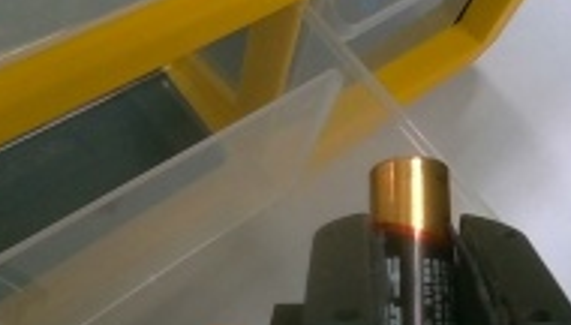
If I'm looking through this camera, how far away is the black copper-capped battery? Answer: approximately 3.5 in
